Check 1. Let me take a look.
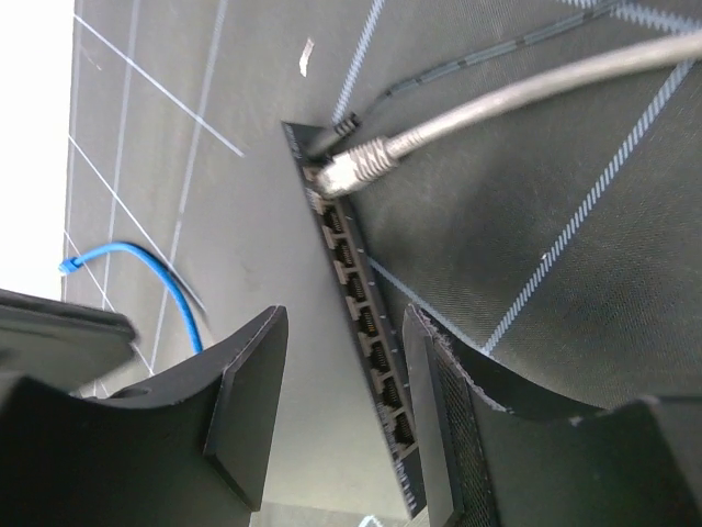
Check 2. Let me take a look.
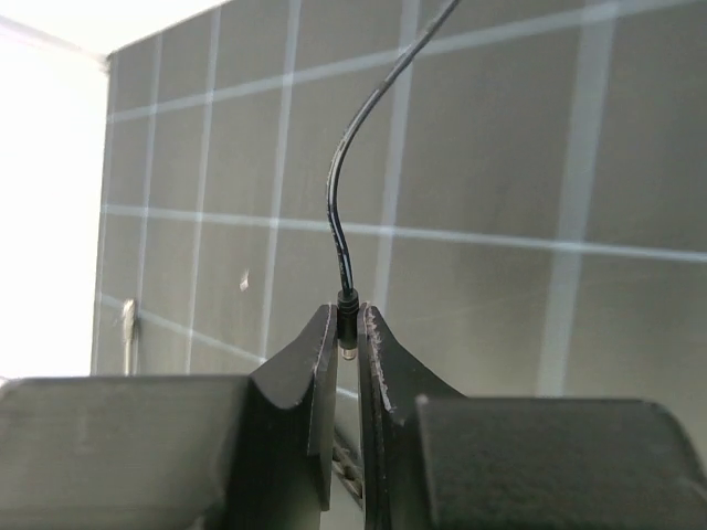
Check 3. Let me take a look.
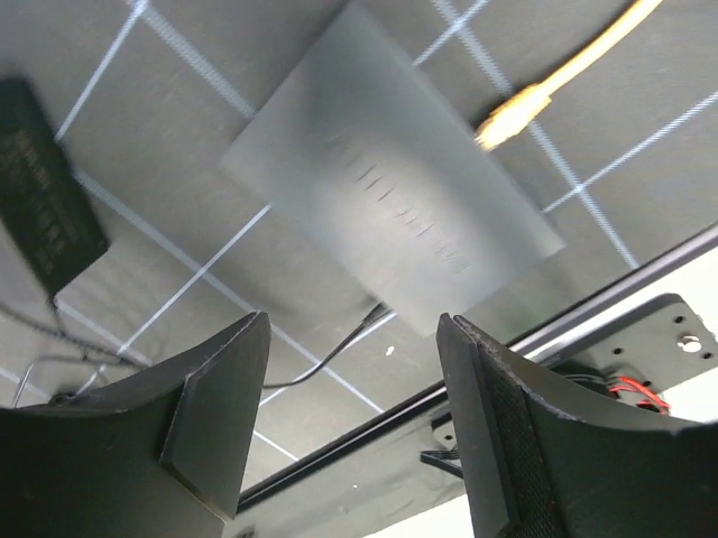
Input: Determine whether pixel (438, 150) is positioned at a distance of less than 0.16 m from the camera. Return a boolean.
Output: False
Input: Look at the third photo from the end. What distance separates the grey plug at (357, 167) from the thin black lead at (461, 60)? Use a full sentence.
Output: The grey plug at (357, 167) and the thin black lead at (461, 60) are 0.049 m apart.
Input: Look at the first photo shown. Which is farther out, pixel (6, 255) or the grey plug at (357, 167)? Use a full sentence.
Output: Between the grey plug at (357, 167) and pixel (6, 255), the one that lies farther from the camera is pixel (6, 255).
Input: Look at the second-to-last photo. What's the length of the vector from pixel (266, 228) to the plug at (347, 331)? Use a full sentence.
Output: Measured in 3D, the distance from pixel (266, 228) to the plug at (347, 331) is 0.214 m.
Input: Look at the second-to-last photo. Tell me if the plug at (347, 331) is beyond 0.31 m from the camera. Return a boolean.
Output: False
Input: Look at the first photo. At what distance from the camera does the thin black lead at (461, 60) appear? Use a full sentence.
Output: The thin black lead at (461, 60) appears at a camera distance of 0.140 m.
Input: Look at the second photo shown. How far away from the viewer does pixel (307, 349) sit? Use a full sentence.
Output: The camera is separated from pixel (307, 349) by 0.100 m.
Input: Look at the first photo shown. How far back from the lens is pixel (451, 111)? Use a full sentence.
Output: The depth of pixel (451, 111) is 0.145 m.
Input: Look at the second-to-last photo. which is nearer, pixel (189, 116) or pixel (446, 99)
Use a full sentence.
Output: Pixel (189, 116) and pixel (446, 99) differ in depth, and the closer of them is pixel (446, 99).
